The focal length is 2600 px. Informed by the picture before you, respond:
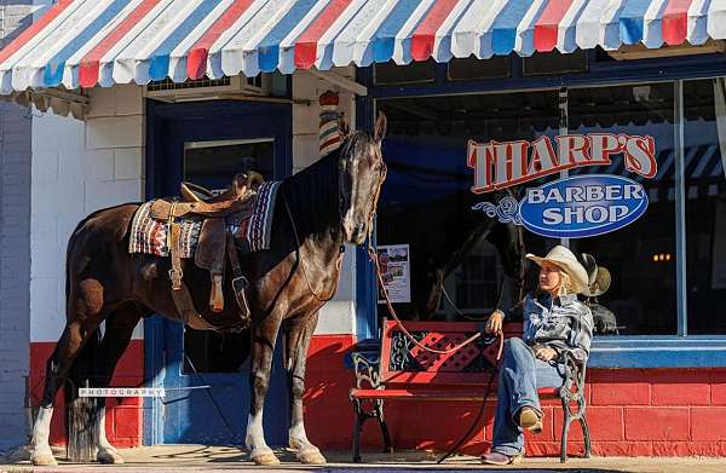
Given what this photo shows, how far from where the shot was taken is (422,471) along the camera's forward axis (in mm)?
16891

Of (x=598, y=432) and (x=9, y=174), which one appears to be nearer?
(x=598, y=432)

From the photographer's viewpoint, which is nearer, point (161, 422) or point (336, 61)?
point (336, 61)

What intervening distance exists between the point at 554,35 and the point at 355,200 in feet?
5.95

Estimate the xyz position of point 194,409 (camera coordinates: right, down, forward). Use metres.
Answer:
(-1.40, 1.43, 21.48)

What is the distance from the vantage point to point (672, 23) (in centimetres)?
1623

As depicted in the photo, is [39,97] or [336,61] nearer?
[336,61]

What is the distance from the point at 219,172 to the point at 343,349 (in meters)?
2.29

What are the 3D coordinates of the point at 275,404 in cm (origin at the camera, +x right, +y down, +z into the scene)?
(-71, 135, 2091)

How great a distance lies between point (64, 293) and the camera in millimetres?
21766

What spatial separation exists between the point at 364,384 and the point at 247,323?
3.37 ft

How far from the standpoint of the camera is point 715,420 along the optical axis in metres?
18.5

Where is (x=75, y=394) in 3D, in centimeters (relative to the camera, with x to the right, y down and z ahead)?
(-218, 120, 1972)

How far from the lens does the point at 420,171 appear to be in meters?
20.4

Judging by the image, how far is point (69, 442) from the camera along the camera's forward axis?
1964 centimetres

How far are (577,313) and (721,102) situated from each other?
2223 mm

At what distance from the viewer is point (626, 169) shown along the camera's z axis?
63.1 ft

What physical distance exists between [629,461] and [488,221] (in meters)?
2.44

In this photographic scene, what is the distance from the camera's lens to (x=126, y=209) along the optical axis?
1969 centimetres

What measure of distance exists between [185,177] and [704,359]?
5496 mm

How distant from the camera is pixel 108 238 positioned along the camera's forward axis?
1944 centimetres
